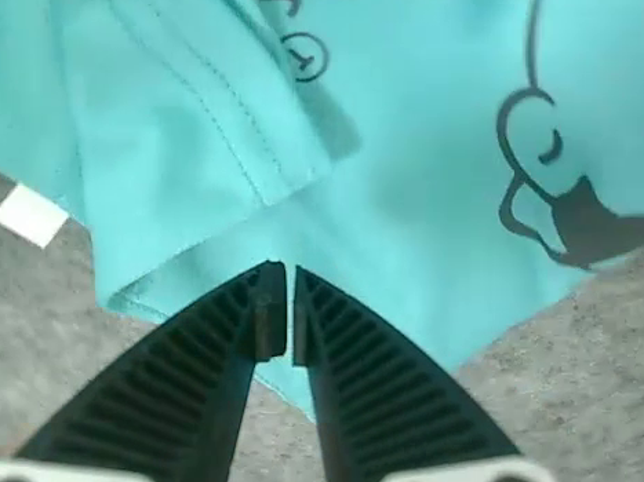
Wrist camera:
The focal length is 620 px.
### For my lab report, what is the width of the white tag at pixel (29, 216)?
1.8 centimeters

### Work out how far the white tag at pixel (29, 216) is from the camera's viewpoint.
19.0 centimeters

